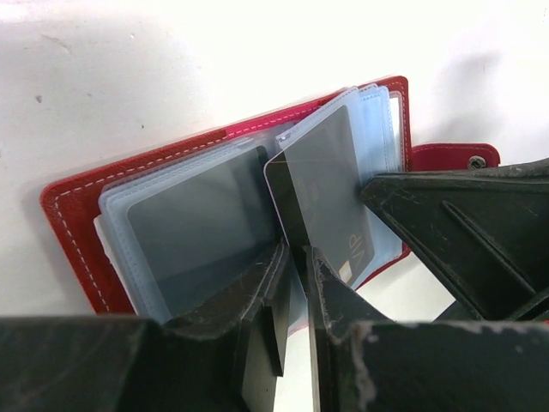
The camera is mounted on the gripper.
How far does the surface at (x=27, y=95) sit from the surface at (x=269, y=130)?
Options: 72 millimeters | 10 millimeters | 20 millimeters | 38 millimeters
72 millimeters

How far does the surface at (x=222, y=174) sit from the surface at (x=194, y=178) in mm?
10 millimeters

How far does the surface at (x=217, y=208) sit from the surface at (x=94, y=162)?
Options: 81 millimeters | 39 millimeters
39 millimeters

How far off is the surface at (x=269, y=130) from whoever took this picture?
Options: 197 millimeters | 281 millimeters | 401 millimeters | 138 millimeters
138 millimeters

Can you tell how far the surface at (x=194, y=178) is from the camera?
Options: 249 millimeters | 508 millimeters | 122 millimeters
122 millimeters

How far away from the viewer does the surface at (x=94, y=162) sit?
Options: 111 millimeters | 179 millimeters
111 millimeters

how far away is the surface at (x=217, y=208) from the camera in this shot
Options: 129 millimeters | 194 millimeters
129 millimeters

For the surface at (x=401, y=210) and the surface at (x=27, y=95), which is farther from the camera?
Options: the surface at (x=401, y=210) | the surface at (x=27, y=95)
the surface at (x=401, y=210)

